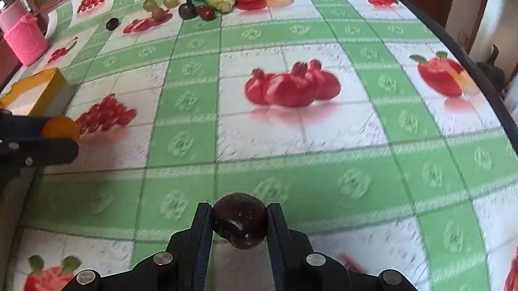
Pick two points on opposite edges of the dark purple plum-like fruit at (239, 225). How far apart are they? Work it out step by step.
Actual span ≈ 2.7 cm
Edge pixels: (239, 192), (239, 249)
Span in pixels = 249 - 192 = 57 px
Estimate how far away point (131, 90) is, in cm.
25.8
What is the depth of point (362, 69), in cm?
22.5
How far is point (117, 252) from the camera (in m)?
0.156
